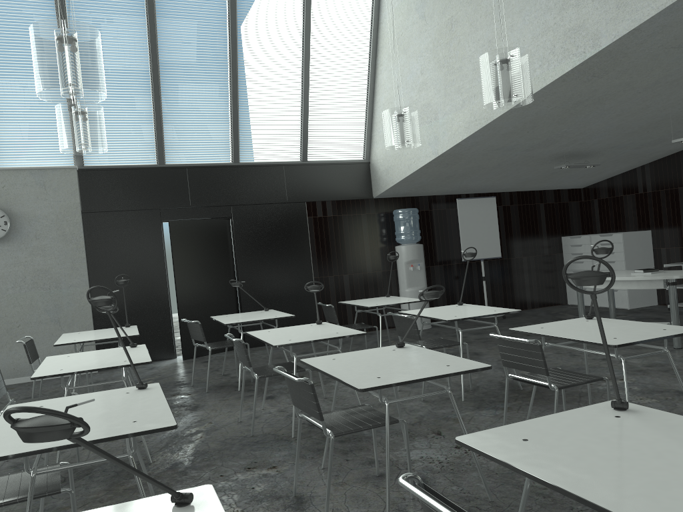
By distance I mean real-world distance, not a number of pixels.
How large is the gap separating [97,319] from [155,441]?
12.0 ft

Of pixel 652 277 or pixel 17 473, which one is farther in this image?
pixel 652 277

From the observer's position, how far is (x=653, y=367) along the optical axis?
207 inches

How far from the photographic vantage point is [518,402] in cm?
451

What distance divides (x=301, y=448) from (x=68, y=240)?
4.70 metres

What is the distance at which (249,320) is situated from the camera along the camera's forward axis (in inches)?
226

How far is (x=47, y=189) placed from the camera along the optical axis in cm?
709

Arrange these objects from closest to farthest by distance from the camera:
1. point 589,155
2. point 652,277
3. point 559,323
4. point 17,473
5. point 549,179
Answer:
point 17,473 < point 559,323 < point 652,277 < point 589,155 < point 549,179

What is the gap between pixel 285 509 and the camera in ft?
9.83

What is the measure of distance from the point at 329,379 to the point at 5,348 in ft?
13.0

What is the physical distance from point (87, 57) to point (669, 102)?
18.9ft

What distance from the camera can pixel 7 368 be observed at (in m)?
6.91

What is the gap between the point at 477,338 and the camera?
24.6ft

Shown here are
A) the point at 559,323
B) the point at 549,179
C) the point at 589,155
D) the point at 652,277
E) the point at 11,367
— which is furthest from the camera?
the point at 549,179

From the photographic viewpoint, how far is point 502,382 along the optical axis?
16.9ft

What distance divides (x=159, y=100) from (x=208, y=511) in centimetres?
687

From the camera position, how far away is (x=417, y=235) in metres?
8.64

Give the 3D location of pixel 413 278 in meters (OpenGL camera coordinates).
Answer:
(1.05, -0.33, -8.62)

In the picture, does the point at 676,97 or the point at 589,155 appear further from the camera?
the point at 589,155

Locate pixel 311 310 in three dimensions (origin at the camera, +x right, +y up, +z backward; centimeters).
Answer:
(-44, -78, -849)

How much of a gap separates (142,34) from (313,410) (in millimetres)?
6093

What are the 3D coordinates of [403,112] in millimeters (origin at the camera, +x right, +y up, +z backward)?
(611, 1408, -5792)

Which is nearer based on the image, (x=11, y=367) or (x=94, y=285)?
(x=11, y=367)
